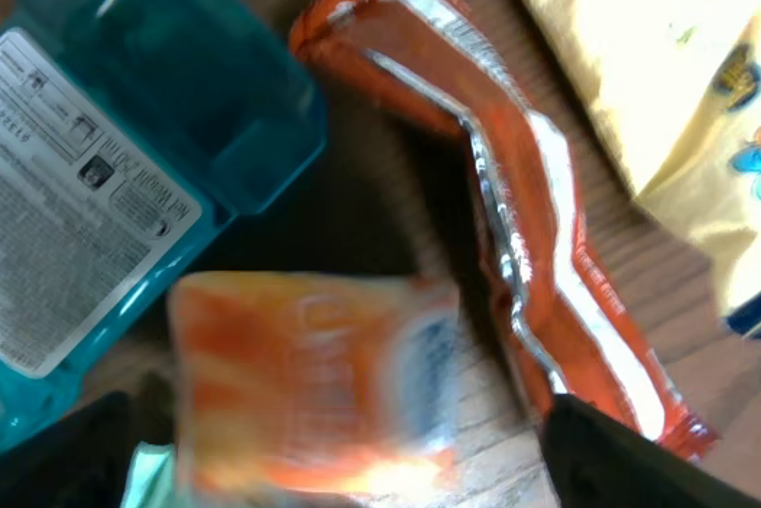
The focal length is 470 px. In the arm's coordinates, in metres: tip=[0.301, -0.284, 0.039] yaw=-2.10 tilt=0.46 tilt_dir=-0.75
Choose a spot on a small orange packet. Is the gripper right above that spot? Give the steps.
Small orange packet: at (320, 384)
Spot straight below the gripper: (326, 399)
Error right in the picture ≈ -0.001 m
Error up in the picture ≈ 0.004 m
Picture right, in the arm's axes = (cos(yaw), sin(yaw)) = (cos(-2.10), sin(-2.10)) = (-0.505, -0.863)
Picture up, in the arm's axes = (-sin(yaw), cos(yaw)) = (0.863, -0.505)
Move = error right × picture right + error up × picture up = -0.001 × (-0.505, -0.863) + 0.004 × (0.863, -0.505) = (0.004, -0.001) m
Target = tip + move = (0.301, -0.284) + (0.004, -0.001) = (0.305, -0.285) m
Distance to move = √(0.004² + (-0.001)²) = 0.004 m
Lined up (within 0.02 m)? 0.004 < 0.02, so yes
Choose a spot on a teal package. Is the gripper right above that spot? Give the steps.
Teal package: at (60, 210)
Spot straight below the gripper: (326, 399)
Error right in the picture ≈ -0.058 m
Error up in the picture ≈ 0.042 m
Picture right, in the arm's axes = (cos(yaw), sin(yaw)) = (cos(-2.10), sin(-2.10)) = (-0.505, -0.863)
Picture up, in the arm's axes = (-sin(yaw), cos(yaw)) = (0.863, -0.505)
Move = error right × picture right + error up × picture up = -0.058 × (-0.505, -0.863) + 0.042 × (0.863, -0.505) = (0.066, 0.029) m
Target = tip + move = (0.301, -0.284) + (0.066, 0.029) = (0.367, -0.255) m
Distance to move = √(0.066² + 0.029²) = 0.072 m
Lined up (within 0.02 m)? 0.072 ≥ 0.02, so no
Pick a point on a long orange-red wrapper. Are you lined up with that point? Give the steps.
Long orange-red wrapper: at (550, 254)
Spot straight below the gripper: (326, 399)
Error right in the picture ≈ 0.056 m
Error up in the picture ≈ 0.035 m
Picture right, in the arm's axes = (cos(yaw), sin(yaw)) = (cos(-2.10), sin(-2.10)) = (-0.505, -0.863)
Picture up, in the arm's axes = (-sin(yaw), cos(yaw)) = (0.863, -0.505)
Move = error right × picture right + error up × picture up = 0.056 × (-0.505, -0.863) + 0.035 × (0.863, -0.505) = (0.002, -0.066) m
Target = tip + move = (0.301, -0.284) + (0.002, -0.066) = (0.303, -0.350) m
Distance to move = √(0.002² + (-0.066)²) = 0.066 m
Lined up (within 0.02 m)? 0.066 ≥ 0.02, so no
